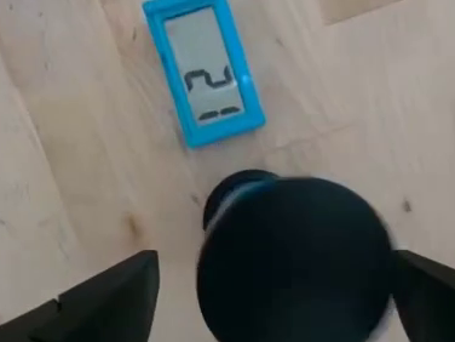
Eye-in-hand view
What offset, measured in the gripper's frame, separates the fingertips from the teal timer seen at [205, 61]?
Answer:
Travel 2.4 centimeters to the left, 5.2 centimeters up and 8.2 centimeters forward.
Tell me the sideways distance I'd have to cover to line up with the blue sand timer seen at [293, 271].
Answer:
0.3 centimeters to the right, approximately.
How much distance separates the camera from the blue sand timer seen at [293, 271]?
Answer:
The depth is 9.0 centimeters.
